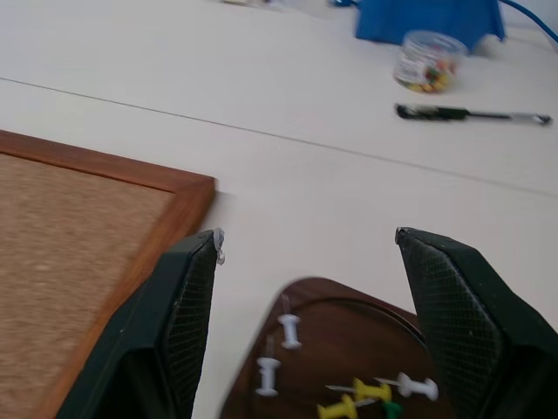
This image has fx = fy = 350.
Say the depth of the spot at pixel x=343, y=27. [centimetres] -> 47.1 centimeters
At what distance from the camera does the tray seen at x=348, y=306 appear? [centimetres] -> 16.0 centimeters
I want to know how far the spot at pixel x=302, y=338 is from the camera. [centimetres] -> 14.9 centimeters
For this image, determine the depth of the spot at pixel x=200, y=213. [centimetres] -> 19.3 centimeters
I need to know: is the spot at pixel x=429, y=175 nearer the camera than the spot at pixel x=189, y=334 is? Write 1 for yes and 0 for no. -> 0
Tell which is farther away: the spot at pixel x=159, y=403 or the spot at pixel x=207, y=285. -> The spot at pixel x=207, y=285
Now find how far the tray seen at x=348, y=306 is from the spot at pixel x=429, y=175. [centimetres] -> 14.7 centimeters
